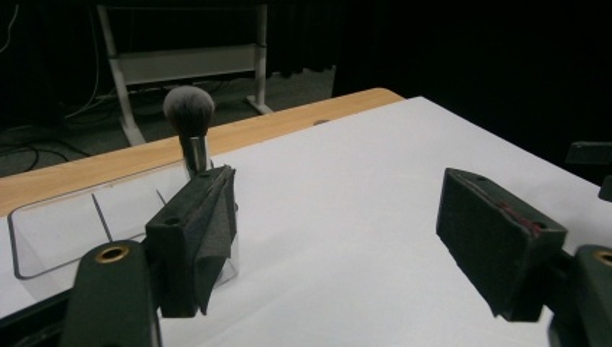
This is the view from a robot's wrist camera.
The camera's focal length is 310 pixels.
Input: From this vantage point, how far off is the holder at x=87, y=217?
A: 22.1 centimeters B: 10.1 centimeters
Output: A
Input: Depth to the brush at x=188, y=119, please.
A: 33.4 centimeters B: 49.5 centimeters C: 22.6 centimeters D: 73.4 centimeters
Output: C
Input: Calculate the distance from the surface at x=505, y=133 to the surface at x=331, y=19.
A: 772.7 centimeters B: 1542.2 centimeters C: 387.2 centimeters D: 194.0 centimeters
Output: D
